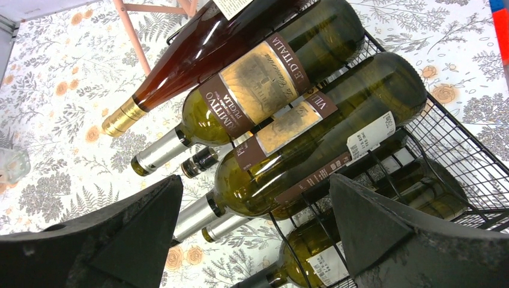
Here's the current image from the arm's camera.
What's the depth to the green bottle at (x=312, y=138)? Report lengths in mm. Answer: ~227 millimetres.
gripper to the rack at (x=469, y=161): go left or go right? Answer: Right.
What's the depth to the rack at (x=469, y=161)? Report lengths in mm. Answer: ~329 millimetres.
The gripper must shift which way to line up with the green bottle at (x=312, y=138), left or right? Answer: Right.
